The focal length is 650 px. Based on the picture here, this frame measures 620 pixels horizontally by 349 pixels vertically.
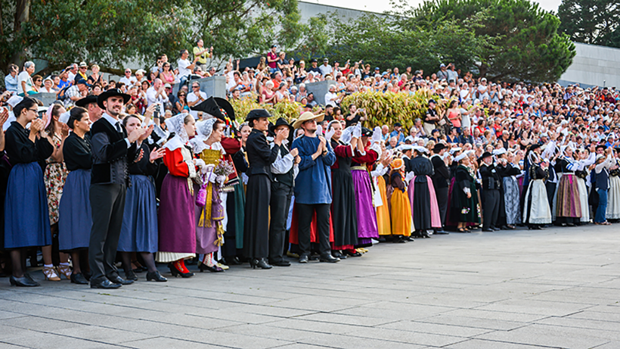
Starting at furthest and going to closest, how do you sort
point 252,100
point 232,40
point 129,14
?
point 232,40 > point 129,14 > point 252,100

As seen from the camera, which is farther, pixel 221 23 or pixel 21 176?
pixel 221 23

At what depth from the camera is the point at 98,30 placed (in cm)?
2091

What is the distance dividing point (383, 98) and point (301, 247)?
10137 mm

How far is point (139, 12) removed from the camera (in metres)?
21.5

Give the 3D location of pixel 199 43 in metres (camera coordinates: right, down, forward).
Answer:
(-2.98, -3.56, 17.52)

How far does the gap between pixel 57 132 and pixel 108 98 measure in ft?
4.13

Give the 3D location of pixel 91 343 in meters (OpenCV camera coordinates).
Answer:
(-1.41, 1.09, 4.18)

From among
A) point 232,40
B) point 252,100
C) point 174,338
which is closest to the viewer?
point 174,338

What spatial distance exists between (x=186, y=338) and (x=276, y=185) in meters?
4.16

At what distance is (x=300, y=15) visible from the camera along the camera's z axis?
30.7 meters

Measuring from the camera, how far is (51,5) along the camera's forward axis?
2061 cm

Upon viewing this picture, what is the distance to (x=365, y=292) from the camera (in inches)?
242

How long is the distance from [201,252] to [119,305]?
223 cm

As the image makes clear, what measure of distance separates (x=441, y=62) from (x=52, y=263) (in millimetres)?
27448

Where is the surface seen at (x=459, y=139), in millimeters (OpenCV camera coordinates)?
(4243, -1006, 18406)

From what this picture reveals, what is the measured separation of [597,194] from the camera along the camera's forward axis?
16391 mm

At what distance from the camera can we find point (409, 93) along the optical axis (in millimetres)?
19234

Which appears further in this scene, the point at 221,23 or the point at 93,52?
the point at 221,23

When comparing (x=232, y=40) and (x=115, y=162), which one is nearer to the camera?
(x=115, y=162)

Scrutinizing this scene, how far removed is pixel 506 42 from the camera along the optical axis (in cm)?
3678

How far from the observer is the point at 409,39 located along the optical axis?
32.0 meters

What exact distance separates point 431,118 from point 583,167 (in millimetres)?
4469
